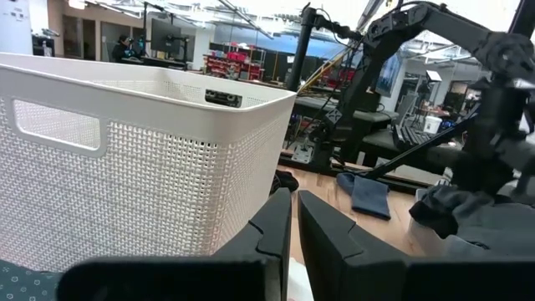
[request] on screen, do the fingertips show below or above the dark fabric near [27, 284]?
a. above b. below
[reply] a. above
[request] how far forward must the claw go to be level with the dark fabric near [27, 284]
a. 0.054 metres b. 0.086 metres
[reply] b. 0.086 metres
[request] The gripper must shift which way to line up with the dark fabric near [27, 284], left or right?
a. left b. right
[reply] a. left
